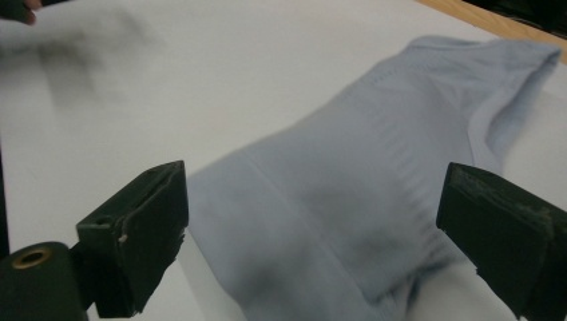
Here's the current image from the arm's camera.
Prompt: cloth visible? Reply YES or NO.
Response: YES.

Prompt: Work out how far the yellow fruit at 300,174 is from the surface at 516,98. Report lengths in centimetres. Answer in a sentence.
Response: I can't tell, because I don't see any yellow fruit.

